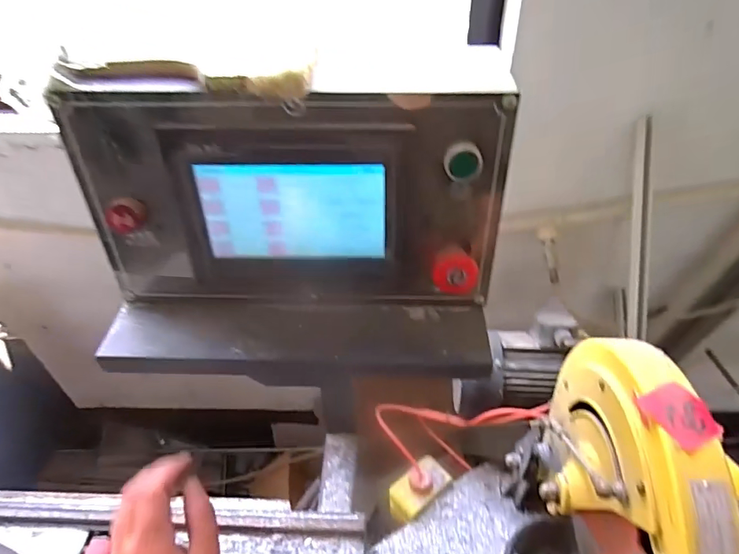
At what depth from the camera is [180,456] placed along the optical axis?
405 millimetres

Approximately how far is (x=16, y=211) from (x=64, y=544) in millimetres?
653

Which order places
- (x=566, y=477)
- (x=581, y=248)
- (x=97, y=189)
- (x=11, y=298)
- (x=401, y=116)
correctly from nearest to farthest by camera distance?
1. (x=401, y=116)
2. (x=97, y=189)
3. (x=566, y=477)
4. (x=581, y=248)
5. (x=11, y=298)

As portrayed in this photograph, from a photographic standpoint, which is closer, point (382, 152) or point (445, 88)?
point (382, 152)

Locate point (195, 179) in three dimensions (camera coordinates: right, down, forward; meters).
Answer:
(-0.142, -0.080, 0.394)

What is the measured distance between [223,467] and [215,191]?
4.416 ft

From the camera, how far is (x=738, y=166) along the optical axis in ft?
2.856

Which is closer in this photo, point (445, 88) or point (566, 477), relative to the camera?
point (566, 477)

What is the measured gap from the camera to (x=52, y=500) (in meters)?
0.848

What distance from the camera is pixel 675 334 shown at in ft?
3.395

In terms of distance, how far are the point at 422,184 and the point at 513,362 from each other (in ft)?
1.504

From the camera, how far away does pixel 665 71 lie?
37.14 inches

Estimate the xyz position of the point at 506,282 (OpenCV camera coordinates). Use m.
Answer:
(0.319, 0.014, 1.098)

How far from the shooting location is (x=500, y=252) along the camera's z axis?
108.5cm

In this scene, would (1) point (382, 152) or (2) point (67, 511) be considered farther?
(2) point (67, 511)

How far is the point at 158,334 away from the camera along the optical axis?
1.490ft

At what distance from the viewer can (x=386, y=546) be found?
2.461ft

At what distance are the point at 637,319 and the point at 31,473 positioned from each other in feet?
4.285

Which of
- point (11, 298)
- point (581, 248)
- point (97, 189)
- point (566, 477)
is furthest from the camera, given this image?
point (11, 298)

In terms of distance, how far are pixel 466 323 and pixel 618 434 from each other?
0.178 metres

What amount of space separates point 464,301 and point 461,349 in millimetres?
51

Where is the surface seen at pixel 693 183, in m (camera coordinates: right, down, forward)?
(0.640, -0.184, 0.926)

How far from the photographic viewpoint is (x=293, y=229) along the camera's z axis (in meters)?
0.416
